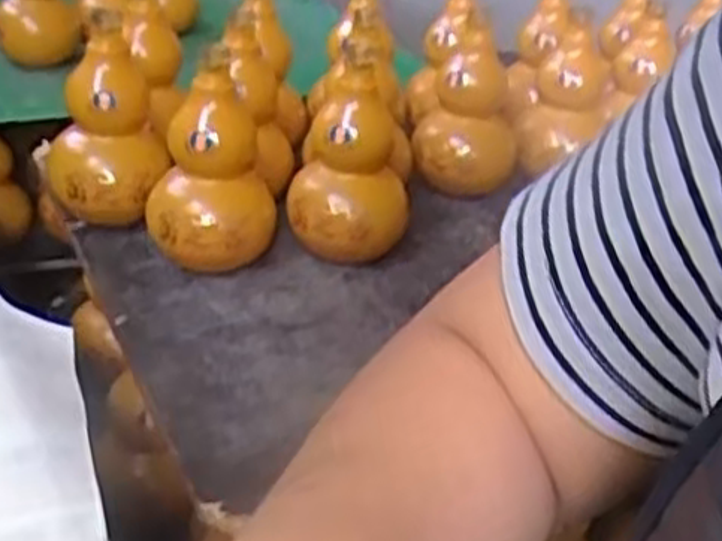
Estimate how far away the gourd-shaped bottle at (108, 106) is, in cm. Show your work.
Endpoints: (117, 17), (65, 213)
True span: about 16.8 cm
Apparent span = sqrt((117 - 65)^2 + (213 - 17)^2) = 203 px
Focal length: about 1050 px
Distance = focal length * true span / apparent span = 1050 * 16.8 / 203 = 86.9 cm
